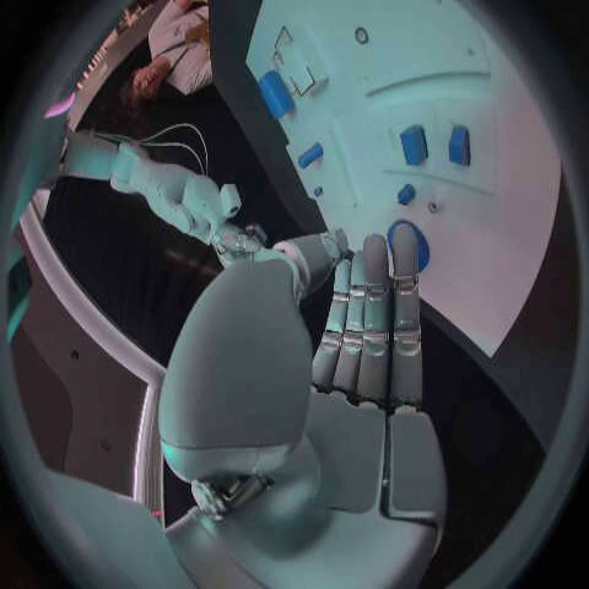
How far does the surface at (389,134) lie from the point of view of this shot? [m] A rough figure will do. Estimated at 0.11 m.
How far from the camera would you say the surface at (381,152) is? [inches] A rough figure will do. I'd say 5 in.
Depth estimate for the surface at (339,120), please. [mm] Maybe 154 mm.
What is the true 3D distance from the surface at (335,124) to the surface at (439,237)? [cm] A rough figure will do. Somewhere around 16 cm.
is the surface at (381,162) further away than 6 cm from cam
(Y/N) Y
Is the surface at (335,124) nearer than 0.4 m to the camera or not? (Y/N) Y
